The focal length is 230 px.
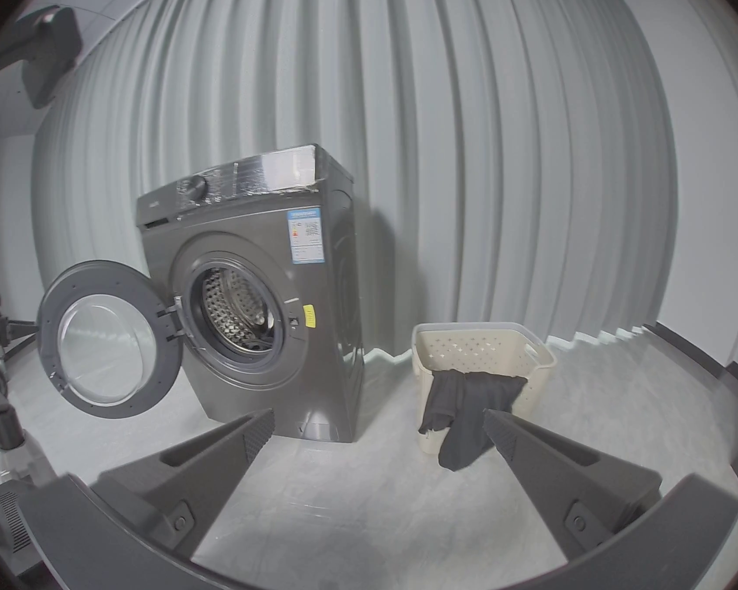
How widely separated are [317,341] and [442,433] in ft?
1.39

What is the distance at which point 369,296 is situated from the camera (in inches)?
42.55

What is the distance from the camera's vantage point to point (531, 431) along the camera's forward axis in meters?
0.07

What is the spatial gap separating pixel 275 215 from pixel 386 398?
2.573 ft

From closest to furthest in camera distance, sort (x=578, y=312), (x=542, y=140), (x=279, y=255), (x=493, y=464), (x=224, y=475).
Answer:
1. (x=224, y=475)
2. (x=279, y=255)
3. (x=493, y=464)
4. (x=542, y=140)
5. (x=578, y=312)

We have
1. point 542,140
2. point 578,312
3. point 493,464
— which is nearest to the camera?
point 493,464

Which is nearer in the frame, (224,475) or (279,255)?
(224,475)

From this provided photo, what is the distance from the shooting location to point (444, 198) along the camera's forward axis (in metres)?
0.89

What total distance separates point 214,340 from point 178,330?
11.6 cm

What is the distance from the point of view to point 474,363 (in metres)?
0.74

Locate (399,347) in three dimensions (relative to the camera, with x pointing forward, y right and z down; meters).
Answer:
(1.143, 0.156, 0.268)

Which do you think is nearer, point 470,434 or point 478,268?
point 470,434

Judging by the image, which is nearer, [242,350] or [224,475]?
[224,475]

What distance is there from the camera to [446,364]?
2.489 feet

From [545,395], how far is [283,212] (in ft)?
3.79

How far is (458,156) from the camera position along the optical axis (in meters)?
0.82

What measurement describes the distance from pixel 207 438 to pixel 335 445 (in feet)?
2.51

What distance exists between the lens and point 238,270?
492 mm

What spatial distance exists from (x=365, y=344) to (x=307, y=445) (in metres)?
0.57

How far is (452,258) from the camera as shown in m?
0.95

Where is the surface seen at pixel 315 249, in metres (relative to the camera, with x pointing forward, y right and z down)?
(0.455, -0.110, -0.094)

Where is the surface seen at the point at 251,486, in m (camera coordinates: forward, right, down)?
(0.507, -0.358, 0.578)

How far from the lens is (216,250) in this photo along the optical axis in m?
0.49
